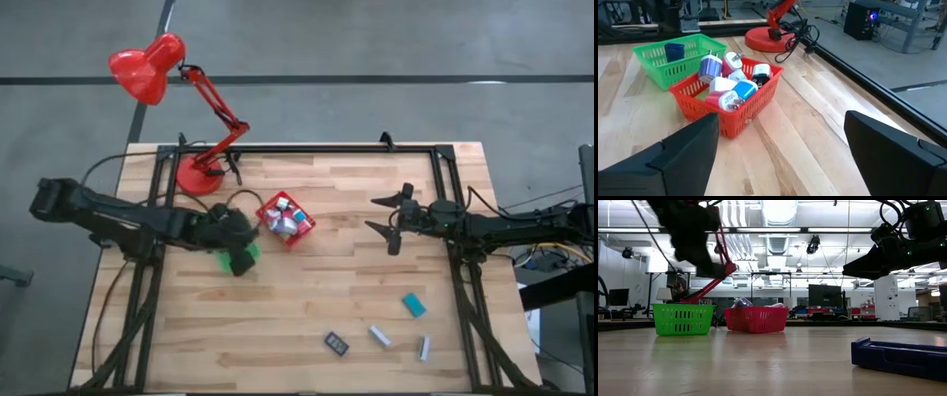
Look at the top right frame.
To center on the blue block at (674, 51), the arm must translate left.
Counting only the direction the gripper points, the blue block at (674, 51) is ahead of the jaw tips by 0.337 m.
